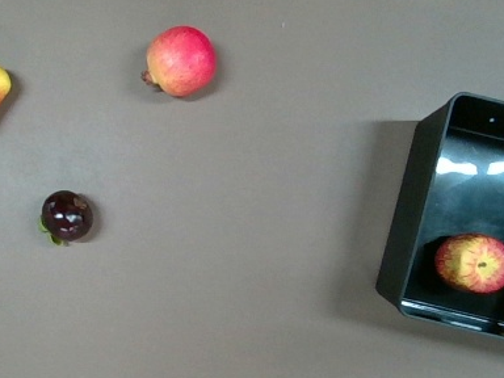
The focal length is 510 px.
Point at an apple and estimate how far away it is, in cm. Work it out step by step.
Pixel: (473, 263)
Edge pixels: (473, 232), (473, 292)
Size in the image = 292 - 232 = 60 px
Actual size: about 6.8 cm
Depth = focal length * actual size / size in the image = 510 * 6.8 / 60 = 57.8 cm
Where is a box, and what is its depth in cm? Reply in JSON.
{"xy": [461, 185], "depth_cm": 62.4}
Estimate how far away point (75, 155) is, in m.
0.637
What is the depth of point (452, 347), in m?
0.640
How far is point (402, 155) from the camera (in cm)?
62.6
